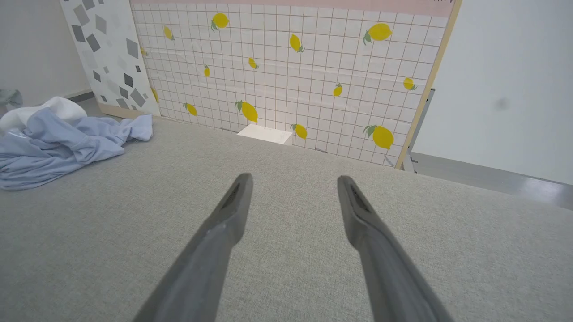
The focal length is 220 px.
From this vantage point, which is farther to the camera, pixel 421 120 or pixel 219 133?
pixel 421 120

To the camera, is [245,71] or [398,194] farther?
[245,71]

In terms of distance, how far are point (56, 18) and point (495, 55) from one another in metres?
2.461

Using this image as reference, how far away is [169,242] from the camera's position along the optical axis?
248mm

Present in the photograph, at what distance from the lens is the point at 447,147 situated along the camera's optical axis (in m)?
0.993

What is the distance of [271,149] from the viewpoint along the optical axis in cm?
45.1

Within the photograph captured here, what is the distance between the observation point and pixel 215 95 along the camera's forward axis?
1.055 metres

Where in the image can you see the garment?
(58,138)

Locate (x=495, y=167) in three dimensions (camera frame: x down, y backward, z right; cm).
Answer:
(3.4, -96.5, 94.2)

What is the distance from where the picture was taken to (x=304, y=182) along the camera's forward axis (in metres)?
0.351

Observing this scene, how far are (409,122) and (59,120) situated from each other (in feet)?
3.119

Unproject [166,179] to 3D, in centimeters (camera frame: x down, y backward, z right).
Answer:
(3.1, -34.0, -18.6)

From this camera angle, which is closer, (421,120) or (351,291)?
(351,291)

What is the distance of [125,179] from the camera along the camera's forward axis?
0.338 meters

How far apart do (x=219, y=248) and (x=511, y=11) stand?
1138 mm

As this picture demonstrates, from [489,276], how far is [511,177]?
3.584 feet

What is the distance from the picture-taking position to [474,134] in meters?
0.930

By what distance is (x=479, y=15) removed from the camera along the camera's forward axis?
0.735 m
